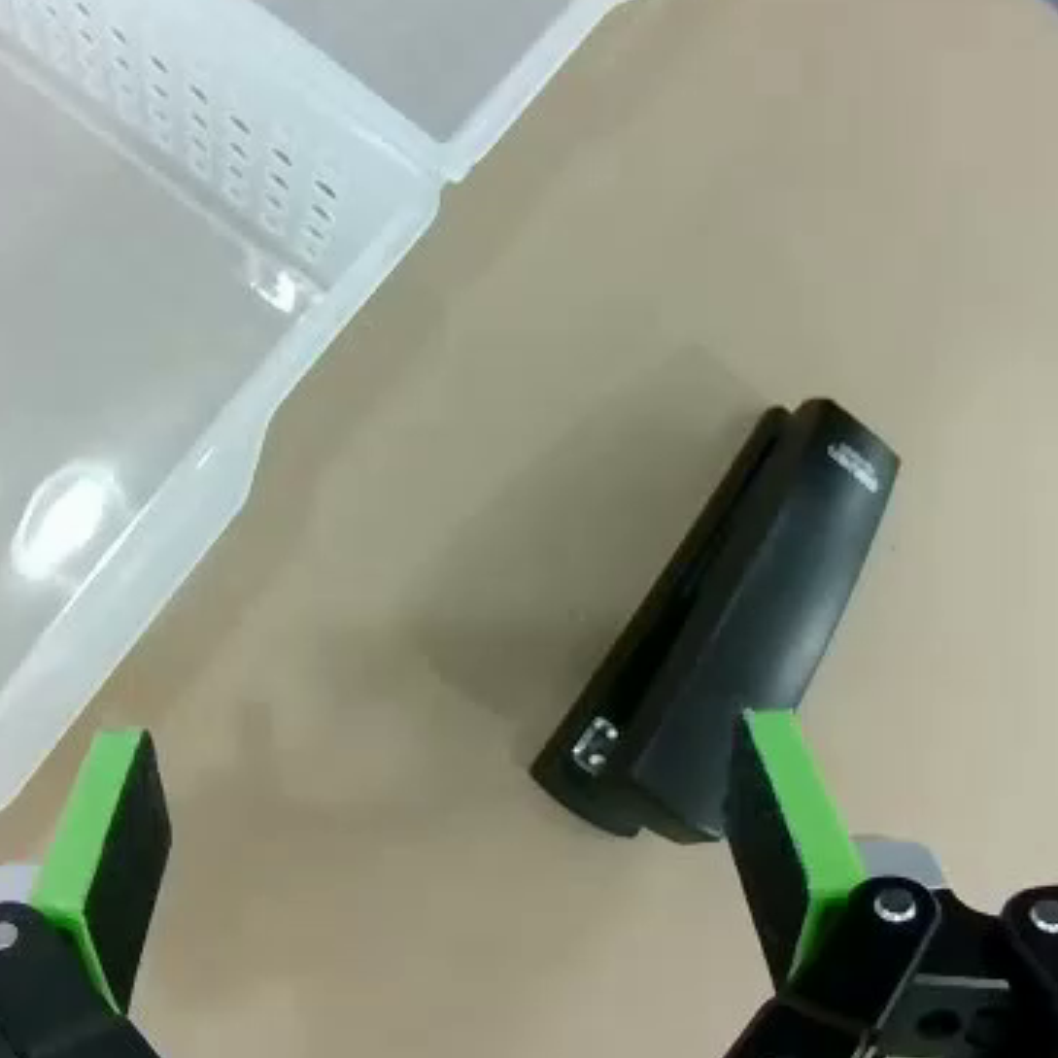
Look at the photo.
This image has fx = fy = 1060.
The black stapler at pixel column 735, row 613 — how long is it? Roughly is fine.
5 in
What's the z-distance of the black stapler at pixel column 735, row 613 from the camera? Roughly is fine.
9 in
